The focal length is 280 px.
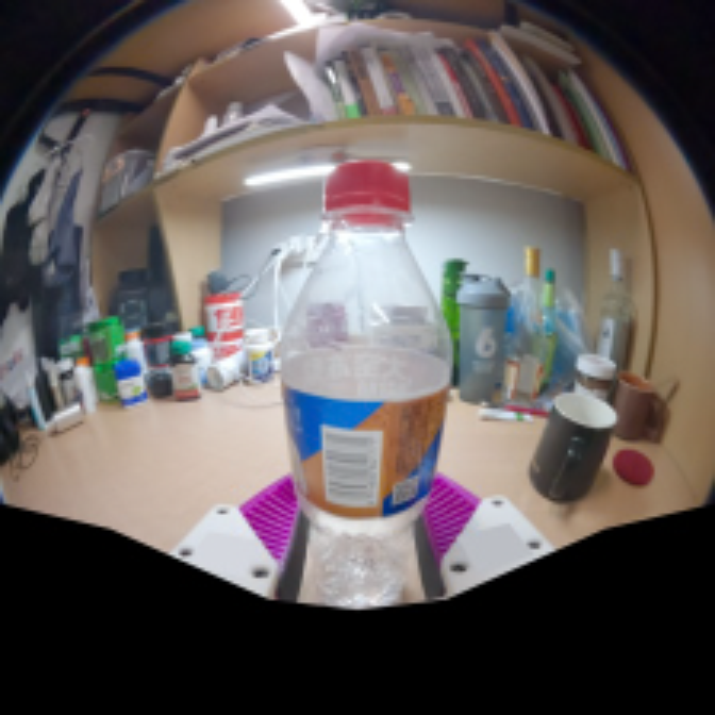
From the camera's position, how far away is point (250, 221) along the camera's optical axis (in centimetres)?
73.3

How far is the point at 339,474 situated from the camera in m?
0.084

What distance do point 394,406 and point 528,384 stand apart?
1.496ft

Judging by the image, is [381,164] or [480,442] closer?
[381,164]

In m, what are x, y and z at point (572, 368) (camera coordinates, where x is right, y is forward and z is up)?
(0.439, 0.446, -0.026)

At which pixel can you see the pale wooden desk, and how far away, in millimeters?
[145,474], 242 millimeters

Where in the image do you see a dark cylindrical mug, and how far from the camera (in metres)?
(576, 445), 0.193 metres

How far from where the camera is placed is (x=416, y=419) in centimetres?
8.1

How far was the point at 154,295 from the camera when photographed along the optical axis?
0.637 m

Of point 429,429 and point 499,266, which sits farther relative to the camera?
point 499,266

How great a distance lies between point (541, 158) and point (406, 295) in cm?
52.7

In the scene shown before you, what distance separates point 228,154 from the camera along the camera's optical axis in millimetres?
349

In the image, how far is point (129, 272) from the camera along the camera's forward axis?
0.551 meters

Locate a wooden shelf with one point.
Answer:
[416, 135]

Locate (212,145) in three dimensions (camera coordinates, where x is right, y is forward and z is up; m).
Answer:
(-0.266, 0.334, 0.382)

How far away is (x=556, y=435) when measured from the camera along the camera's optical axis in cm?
21.9

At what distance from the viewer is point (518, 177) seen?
0.465m

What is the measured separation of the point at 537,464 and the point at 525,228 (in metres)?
0.669

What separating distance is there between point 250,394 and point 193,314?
305 millimetres

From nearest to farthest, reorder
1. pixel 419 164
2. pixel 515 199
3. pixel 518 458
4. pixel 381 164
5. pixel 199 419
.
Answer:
pixel 381 164
pixel 518 458
pixel 199 419
pixel 419 164
pixel 515 199
